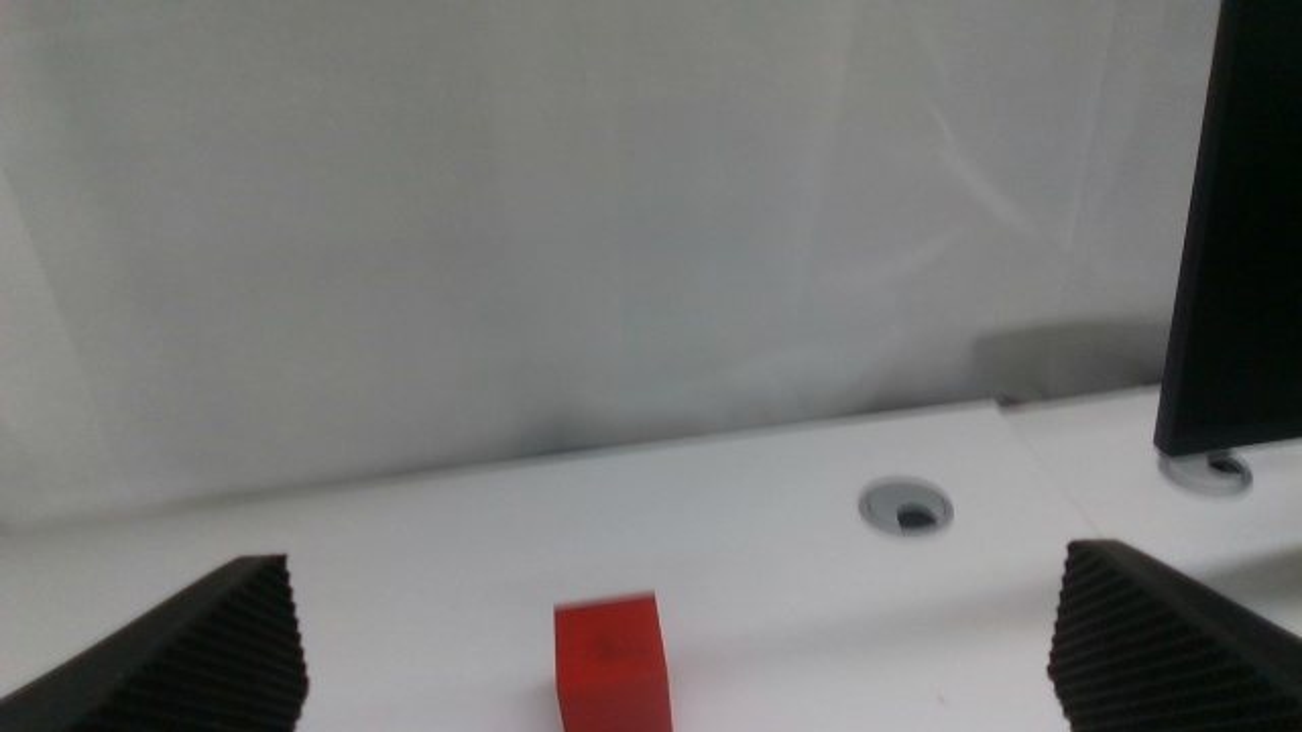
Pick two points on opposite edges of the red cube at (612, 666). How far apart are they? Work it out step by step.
Actual span ≈ 4.9 cm
Opposite edges: (556, 673), (665, 660)
Span in the image = √((665 - 556)² + (673 - 660)²) = 110 px
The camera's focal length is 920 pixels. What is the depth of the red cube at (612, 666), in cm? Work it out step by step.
Depth = focal length · actual span / span in the image = 920 · 4.9 / 110 = 41.0 cm
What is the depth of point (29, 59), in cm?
47.2
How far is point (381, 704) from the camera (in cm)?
46.8
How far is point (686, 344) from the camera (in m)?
0.635
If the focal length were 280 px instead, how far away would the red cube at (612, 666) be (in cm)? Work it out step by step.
Depth = focal length · actual span / span in the image = 280 · 4.9 / 110 = 12.5 cm
